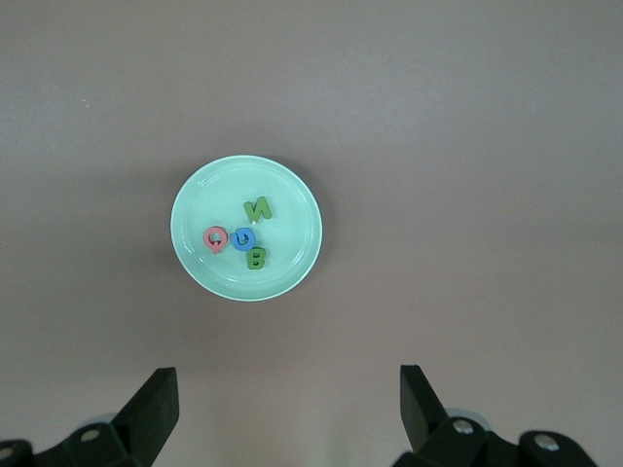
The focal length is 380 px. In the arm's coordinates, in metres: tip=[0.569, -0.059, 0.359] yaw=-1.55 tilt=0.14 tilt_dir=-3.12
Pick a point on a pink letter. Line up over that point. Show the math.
Pink letter: at (216, 235)
Where the gripper would land: (302, 213)
Offset right in the image ≈ -0.118 m
Offset up in the image ≈ -0.029 m
Image right, in the arm's axes = (cos(yaw), sin(yaw)) = (cos(-1.55), sin(-1.55)) = (0.021, -1.000)
Image up, in the arm's axes = (-sin(yaw), cos(yaw)) = (1.000, 0.021)
Move = offset right × image right + offset up × image up = -0.118 × (0.021, -1.000) + (-0.029) × (1.000, 0.021) = (-0.031, 0.117) m
Target = tip + move = (0.569, -0.059) + (-0.031, 0.117) = (0.538, 0.058) m
Length of the move = √((-0.031)² + 0.117²) = 0.121 m
Lined up before the move (within 0.02 m)? 0.121 ≥ 0.02, so no
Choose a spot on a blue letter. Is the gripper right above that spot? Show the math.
Blue letter: at (240, 238)
Where the gripper would land: (302, 213)
Offset right in the image ≈ -0.084 m
Offset up in the image ≈ -0.032 m
Image right, in the arm's axes = (cos(yaw), sin(yaw)) = (cos(-1.55), sin(-1.55)) = (0.021, -1.000)
Image up, in the arm's axes = (-sin(yaw), cos(yaw)) = (1.000, 0.021)
Move = offset right × image right + offset up × image up = -0.084 × (0.021, -1.000) + (-0.032) × (1.000, 0.021) = (-0.034, 0.083) m
Target = tip + move = (0.569, -0.059) + (-0.034, 0.083) = (0.535, 0.024) m
Length of the move = √((-0.034)² + 0.083²) = 0.090 m
Lined up (within 0.02 m)? 0.090 ≥ 0.02, so no
